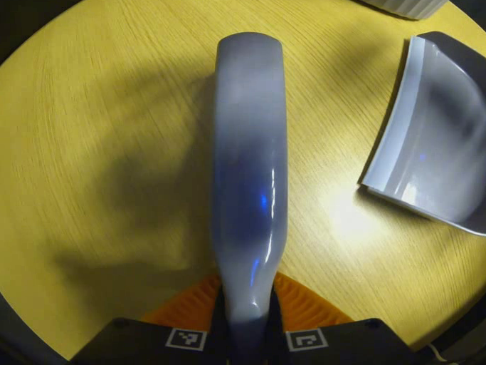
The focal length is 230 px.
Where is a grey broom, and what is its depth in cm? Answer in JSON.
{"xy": [249, 152], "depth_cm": 9.4}
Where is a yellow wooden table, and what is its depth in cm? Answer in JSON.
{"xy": [93, 144], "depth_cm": 12.1}
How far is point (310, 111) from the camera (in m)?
0.13
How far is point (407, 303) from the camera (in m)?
0.12
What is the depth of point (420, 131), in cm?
13.6
